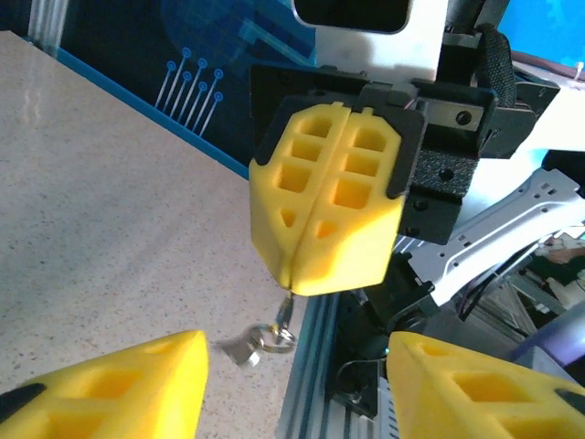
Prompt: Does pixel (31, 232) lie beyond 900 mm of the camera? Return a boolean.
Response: False

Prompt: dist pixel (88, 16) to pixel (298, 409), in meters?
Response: Around 0.808 m, point to point.

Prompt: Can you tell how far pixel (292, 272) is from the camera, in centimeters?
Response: Maybe 10.0 cm.

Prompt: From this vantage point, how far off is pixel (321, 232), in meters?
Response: 0.103 m, roughly.

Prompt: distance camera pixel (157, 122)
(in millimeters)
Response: That's 718 mm.

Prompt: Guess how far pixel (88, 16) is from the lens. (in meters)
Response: Maybe 0.707 m.

